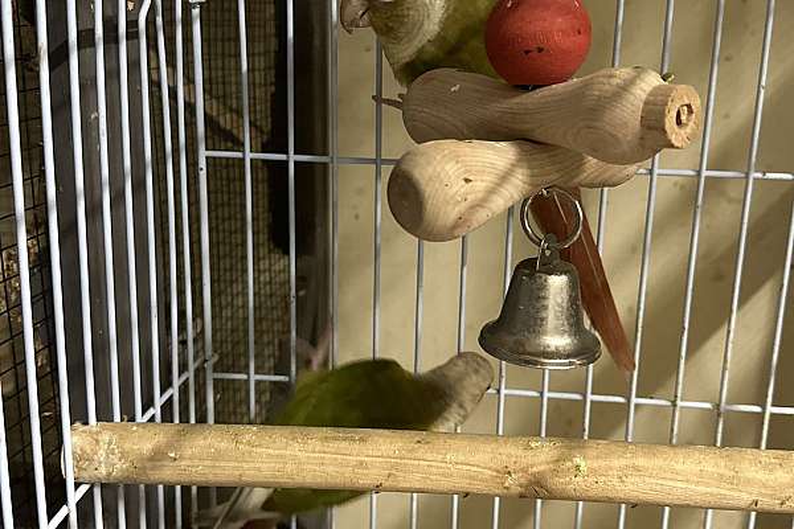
Query: depth of the wooden dowel at (437,466)
Give it in centimetres. Round it.
Result: 45 cm
Query: Figure out the depth difference between the point at (679,254) and the closer point at (65,206)
Give it in centimetres. Round it.
Result: 20 cm
Query: how about the point at (261,183), is it farther than 30 cm from the camera
Result: yes
Query: Now find how far the wooden dowel at (437,466) is from the point at (261,183). Give it in centimetres. Round it.
Result: 20 cm
Query: Find the depth of the point at (319,12). Give it in centimetres. Round it.
Result: 61 cm
Query: Distance of the point at (65,206) relative to the point at (319,12) (centimetres)? Round it.
Result: 20 cm
